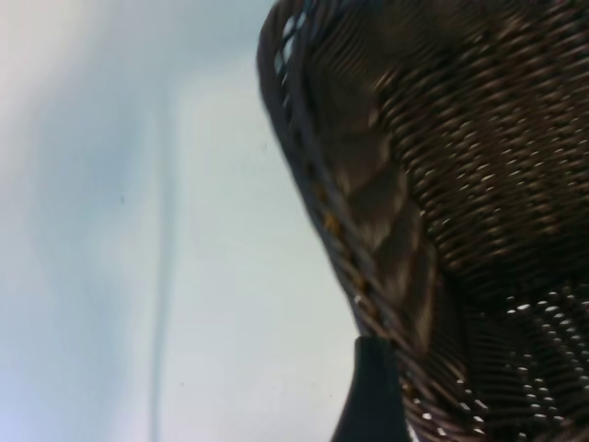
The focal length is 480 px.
<question>Length of the straight line joining the basket at [442, 184] and point [547, 24]? Answer in mm.</question>
<answer>106</answer>
<question>Using depth, how far is point [261, 182] from point [108, 75]? Answer in mm.</question>
<answer>109</answer>
<question>Say whether the basket at [442, 184] is located less than 200mm from the camera that shot this. (yes/no)</question>
<answer>no</answer>
<question>what is the distance from camera to point [134, 382] minus the distance to point [547, 24]
Answer in mm.</question>
<answer>49</answer>
<question>How far from the camera would you say point [225, 339] is? Answer in mm.</question>
<answer>304</answer>
<question>How far off is point [108, 75] from whoever took this picture? Answer in mm.</question>
<answer>279</answer>
